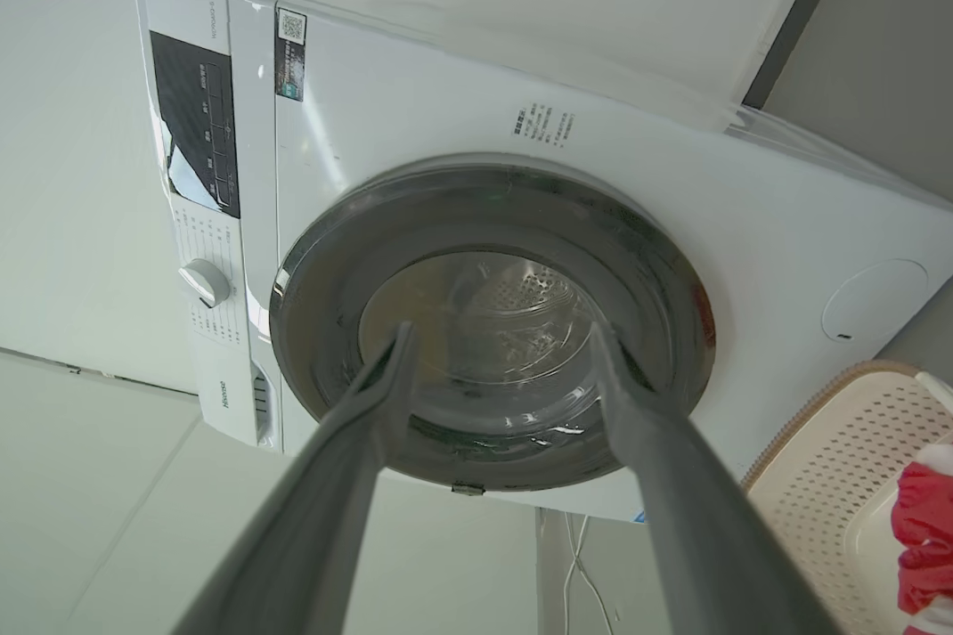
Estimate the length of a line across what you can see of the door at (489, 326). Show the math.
Actual span ≈ 45.7 cm
Endpoints: (270, 324), (703, 329)
Apparent span = √((703 − 270)² + (329 − 324)²) = 433 px
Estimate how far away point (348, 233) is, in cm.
39.9
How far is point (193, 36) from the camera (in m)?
0.365
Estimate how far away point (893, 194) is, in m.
0.405
